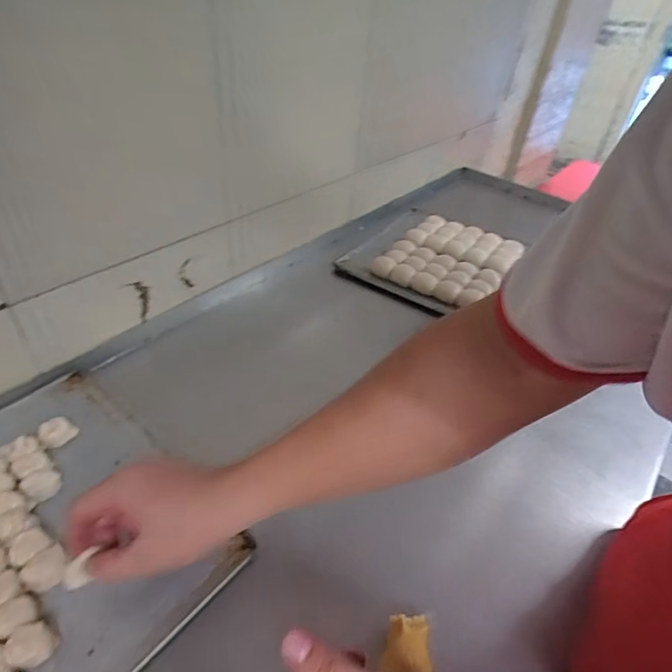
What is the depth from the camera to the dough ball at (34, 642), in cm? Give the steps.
Opposite edges: (7, 664), (51, 628)
Real size across the view ≈ 4.4 cm
Apparent size = √((51 − 7)² + (664 − 628)²) = 57 px
Focal length ≈ 460 px
Depth = focal length × real size / apparent size = 460 × 4.4 / 57 = 35.5 cm
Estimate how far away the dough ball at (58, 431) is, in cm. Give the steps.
Opposite edges: (40, 443), (71, 422)
Real size across the view ≈ 4.1 cm
Apparent size = √((71 − 40)² + (443 − 422)²) = 37 px
Depth = focal length × real size / apparent size = 460 × 4.1 / 37 = 51.0 cm
